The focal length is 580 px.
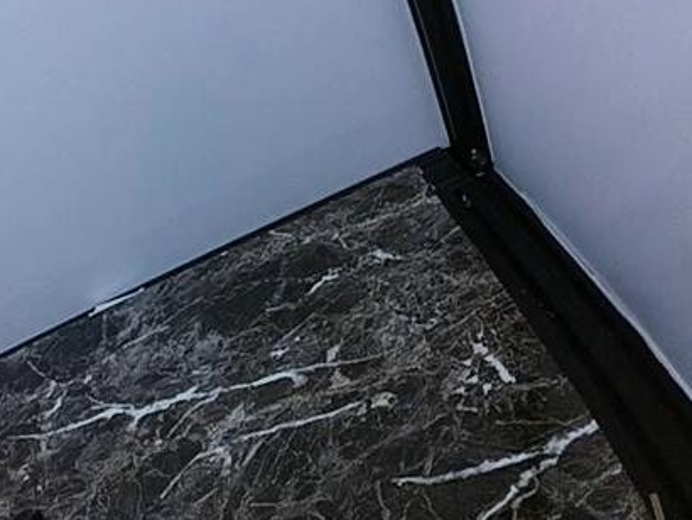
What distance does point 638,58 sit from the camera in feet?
0.795

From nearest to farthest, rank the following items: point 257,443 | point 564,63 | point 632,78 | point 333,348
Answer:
1. point 632,78
2. point 564,63
3. point 257,443
4. point 333,348

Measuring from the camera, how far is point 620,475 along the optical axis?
26.5 centimetres

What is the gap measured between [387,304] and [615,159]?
18.3 cm

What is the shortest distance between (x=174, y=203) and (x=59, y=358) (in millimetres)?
181

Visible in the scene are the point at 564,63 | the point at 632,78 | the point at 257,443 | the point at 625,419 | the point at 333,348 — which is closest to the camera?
the point at 632,78

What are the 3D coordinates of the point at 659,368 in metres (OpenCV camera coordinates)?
(0.187, 0.064, 0.307)

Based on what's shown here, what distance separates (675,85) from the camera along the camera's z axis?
0.223 m

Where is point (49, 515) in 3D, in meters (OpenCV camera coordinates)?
(-0.214, 0.189, 0.356)

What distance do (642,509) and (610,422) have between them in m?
0.053

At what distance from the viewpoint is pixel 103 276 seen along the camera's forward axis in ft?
1.736

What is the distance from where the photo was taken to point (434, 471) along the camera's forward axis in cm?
30.4

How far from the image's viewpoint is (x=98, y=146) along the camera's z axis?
45.5 centimetres

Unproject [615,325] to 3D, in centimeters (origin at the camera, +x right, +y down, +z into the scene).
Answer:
(17.3, 4.1, 34.2)

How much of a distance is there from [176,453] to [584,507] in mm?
261

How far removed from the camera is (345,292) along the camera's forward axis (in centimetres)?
42.8

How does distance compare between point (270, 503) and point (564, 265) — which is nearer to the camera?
point (270, 503)

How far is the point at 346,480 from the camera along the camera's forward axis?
1.042ft

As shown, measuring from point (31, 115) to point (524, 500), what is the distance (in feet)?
1.494

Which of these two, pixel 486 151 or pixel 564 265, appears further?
pixel 486 151

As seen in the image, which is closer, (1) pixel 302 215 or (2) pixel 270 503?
(2) pixel 270 503

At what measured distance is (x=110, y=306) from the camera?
51.3cm

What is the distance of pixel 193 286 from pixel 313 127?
0.575ft
